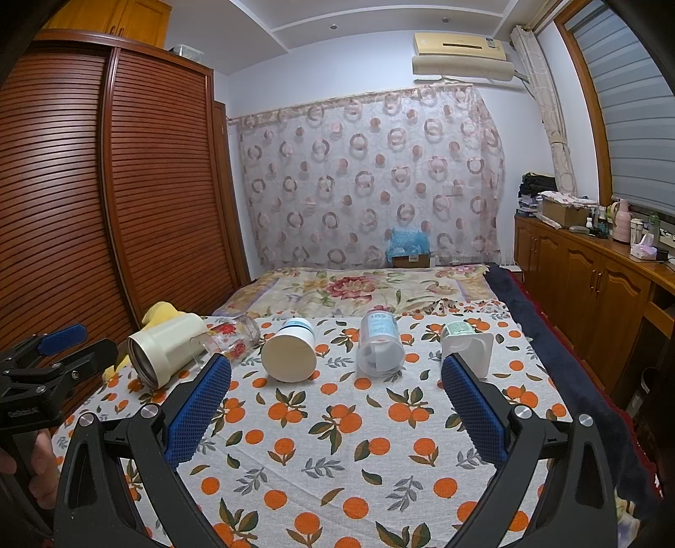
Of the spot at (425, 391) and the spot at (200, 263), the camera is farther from the spot at (200, 263).
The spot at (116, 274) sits 72 cm from the camera.
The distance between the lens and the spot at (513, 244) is 189 cm.
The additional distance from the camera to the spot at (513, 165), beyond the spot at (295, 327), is 131 cm.
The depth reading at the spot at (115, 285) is 72 cm.
